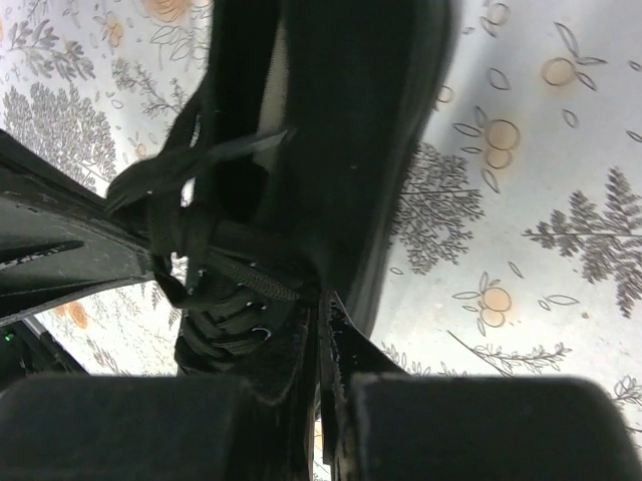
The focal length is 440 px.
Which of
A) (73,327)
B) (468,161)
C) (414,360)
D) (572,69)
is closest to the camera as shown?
(572,69)

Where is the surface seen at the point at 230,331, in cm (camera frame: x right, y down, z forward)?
(-3.7, 3.7, 17.8)

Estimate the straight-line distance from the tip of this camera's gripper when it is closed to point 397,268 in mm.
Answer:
47

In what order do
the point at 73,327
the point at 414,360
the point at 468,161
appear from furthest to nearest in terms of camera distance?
the point at 73,327
the point at 414,360
the point at 468,161

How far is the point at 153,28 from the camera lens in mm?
225

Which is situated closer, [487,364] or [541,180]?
[541,180]

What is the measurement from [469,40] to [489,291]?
0.089 metres

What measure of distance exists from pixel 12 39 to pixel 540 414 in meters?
0.398

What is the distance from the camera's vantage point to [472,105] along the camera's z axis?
5.85 inches

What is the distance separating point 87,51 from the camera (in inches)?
10.36

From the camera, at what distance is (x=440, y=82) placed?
15.3 centimetres

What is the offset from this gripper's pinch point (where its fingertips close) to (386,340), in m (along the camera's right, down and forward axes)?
(0.030, 0.025, 0.046)

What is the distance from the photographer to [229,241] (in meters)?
0.138

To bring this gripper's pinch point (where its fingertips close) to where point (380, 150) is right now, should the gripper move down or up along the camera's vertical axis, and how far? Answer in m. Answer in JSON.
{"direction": "up", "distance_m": 0.049}

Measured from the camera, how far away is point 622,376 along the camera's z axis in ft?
0.474

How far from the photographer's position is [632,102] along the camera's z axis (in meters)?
0.124

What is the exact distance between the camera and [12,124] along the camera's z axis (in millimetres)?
346

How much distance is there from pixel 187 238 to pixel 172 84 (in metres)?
0.130

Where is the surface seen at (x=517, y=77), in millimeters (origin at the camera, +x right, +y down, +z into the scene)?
(63, -52, 139)

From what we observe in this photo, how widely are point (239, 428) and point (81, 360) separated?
42.9 centimetres

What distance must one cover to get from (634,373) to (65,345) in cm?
44.0

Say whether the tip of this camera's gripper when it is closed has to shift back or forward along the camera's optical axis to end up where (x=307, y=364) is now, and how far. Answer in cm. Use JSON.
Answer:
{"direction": "back", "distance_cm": 6.2}

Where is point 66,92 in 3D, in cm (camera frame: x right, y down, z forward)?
(-16.9, -9.9, 28.8)

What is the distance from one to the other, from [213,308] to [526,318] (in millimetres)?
119

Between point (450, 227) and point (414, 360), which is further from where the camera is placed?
point (414, 360)

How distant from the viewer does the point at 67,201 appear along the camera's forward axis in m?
0.160

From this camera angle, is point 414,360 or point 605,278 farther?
point 414,360
